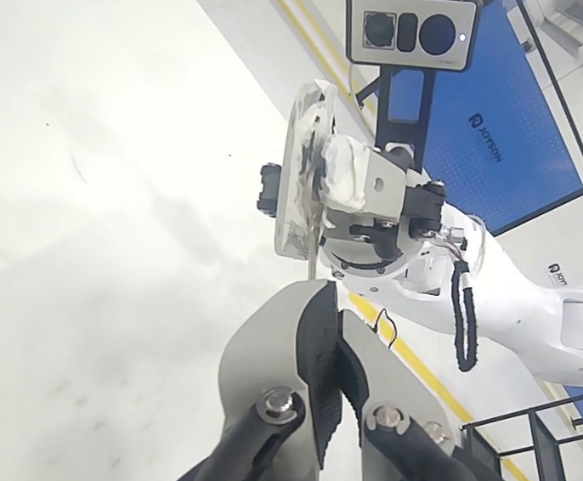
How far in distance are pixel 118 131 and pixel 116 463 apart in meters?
0.264

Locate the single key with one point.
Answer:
[310,269]

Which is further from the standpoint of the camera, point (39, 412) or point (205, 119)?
point (205, 119)

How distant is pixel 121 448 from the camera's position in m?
0.242

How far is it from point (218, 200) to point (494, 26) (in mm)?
2794

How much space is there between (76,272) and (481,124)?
10.197ft

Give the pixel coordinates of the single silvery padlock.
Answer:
[302,166]

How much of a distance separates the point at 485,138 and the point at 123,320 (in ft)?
10.298

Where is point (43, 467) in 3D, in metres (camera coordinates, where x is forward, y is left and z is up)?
(0.211, 0.132, -0.119)

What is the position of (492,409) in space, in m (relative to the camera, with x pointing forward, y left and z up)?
(2.561, -1.413, -1.172)

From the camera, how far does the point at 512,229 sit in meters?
3.302

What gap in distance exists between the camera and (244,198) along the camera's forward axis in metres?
0.466

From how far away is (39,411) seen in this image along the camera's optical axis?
0.737ft

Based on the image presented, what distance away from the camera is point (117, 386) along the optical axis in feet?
0.859

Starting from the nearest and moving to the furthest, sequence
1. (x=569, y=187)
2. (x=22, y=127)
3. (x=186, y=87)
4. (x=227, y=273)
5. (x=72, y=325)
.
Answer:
(x=72, y=325) < (x=22, y=127) < (x=227, y=273) < (x=186, y=87) < (x=569, y=187)

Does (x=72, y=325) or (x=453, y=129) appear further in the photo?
(x=453, y=129)

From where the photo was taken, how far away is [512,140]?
9.402 ft

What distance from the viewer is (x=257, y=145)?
54.4 centimetres

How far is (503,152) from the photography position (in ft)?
9.600
